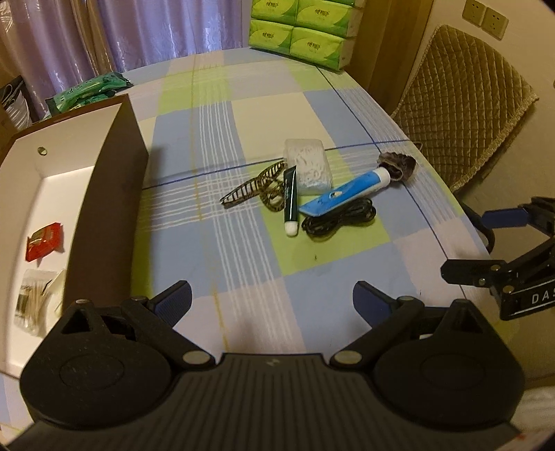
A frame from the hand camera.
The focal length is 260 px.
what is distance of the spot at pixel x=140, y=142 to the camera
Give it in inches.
12.9 inches
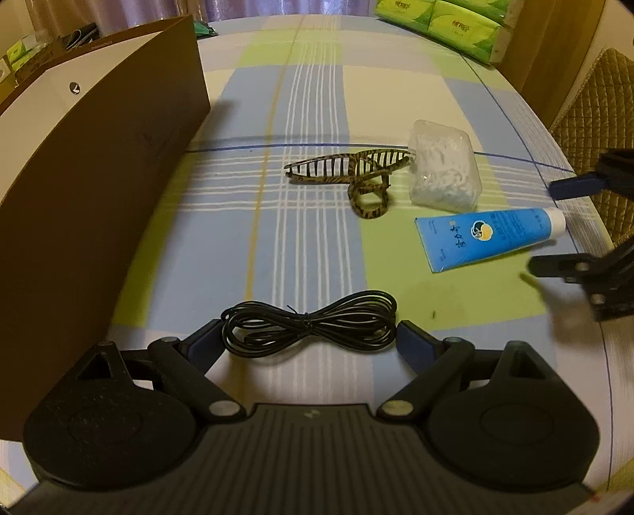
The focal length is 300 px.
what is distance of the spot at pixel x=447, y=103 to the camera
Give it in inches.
11.6 inches
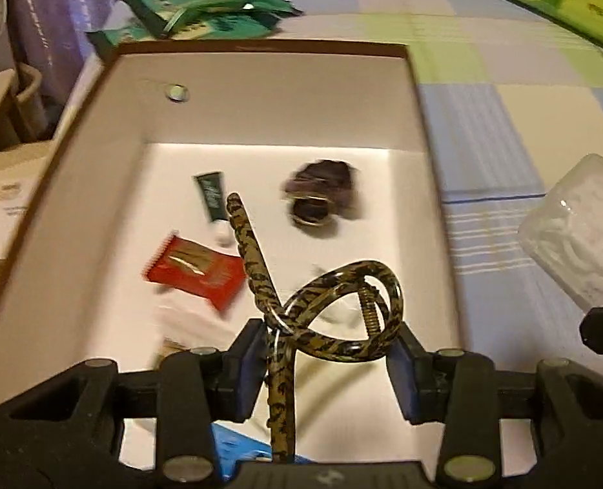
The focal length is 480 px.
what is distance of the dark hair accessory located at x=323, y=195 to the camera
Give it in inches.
14.4 inches
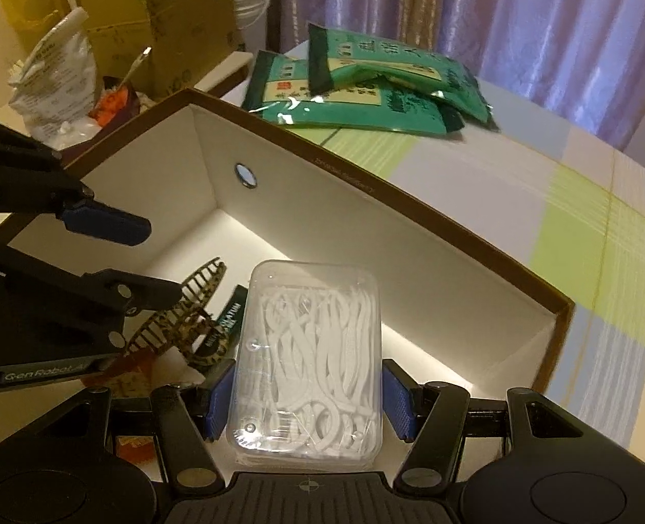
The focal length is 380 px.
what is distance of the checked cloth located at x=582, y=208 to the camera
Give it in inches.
12.5 inches
